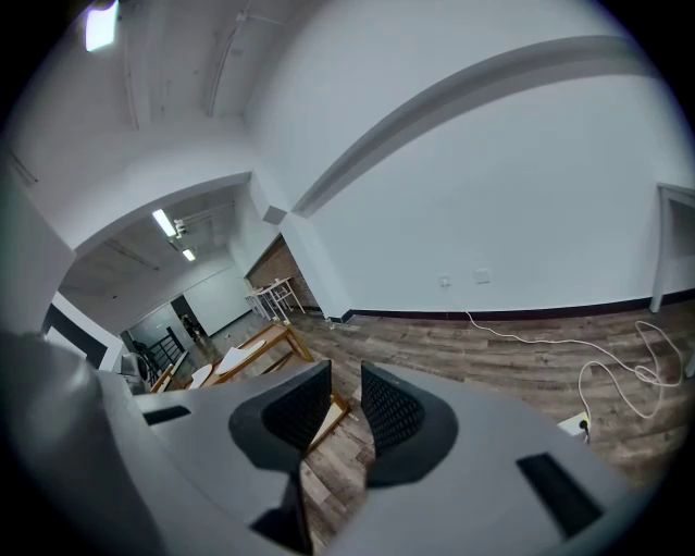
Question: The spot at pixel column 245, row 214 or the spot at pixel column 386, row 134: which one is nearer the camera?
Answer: spot at pixel column 386, row 134

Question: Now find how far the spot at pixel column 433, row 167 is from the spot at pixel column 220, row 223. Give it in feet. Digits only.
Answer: 17.4

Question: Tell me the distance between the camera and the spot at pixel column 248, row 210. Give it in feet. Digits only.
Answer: 8.8

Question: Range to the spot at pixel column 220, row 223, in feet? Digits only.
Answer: 12.9

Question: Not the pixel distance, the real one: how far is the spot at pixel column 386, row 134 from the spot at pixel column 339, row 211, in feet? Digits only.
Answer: 2.5

